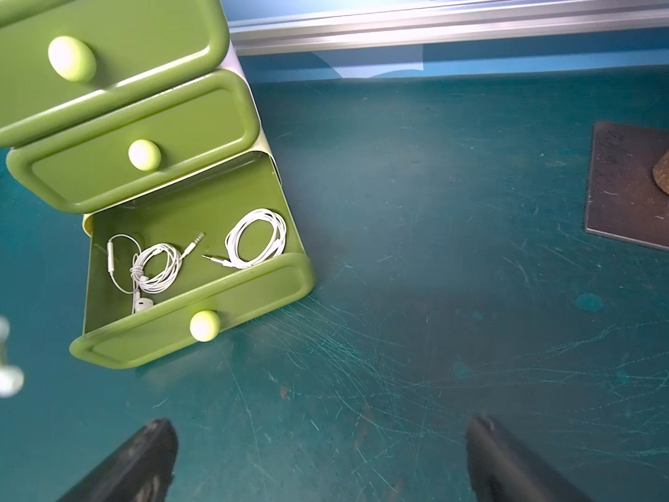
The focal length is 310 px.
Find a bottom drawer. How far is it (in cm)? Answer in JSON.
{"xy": [203, 204], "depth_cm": 37.8}
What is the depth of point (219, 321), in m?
0.266
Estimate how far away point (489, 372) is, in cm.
24.4
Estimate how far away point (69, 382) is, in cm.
30.1
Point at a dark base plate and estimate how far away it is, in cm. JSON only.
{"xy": [631, 212], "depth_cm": 29.1}
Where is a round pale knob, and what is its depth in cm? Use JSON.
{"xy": [69, 55], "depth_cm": 19.1}
